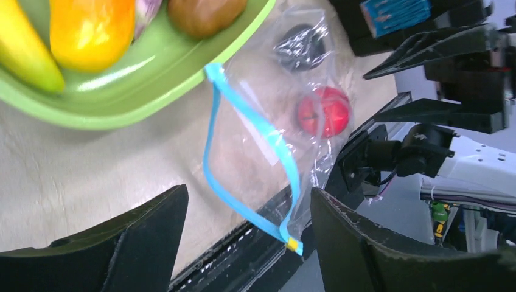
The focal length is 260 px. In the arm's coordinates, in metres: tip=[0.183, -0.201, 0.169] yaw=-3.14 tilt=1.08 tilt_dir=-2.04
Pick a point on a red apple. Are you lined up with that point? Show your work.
Red apple: pixel (327, 110)
Going straight down, the gripper lands at: (152, 177)
Gap right in the image ≈ 0.213 m
Gap up in the image ≈ 0.090 m
Image right, in the arm's axes = (cos(yaw), sin(yaw)) = (cos(-3.14), sin(-3.14)) = (-1.000, -0.002)
Image up, in the arm's axes = (-sin(yaw), cos(yaw)) = (0.002, -1.000)
Move = gap right * image right + gap up * image up = 0.213 * (-1.000, -0.002) + 0.090 * (0.002, -1.000) = (-0.213, -0.090) m
Goal = tip + move = (0.183, -0.201) + (-0.213, -0.090) = (-0.030, -0.291) m
Distance to move = sqrt((-0.213)^2 + (-0.090)^2) = 0.231 m
Lined up (within 0.02 m)? 0.231 >= 0.02, so no
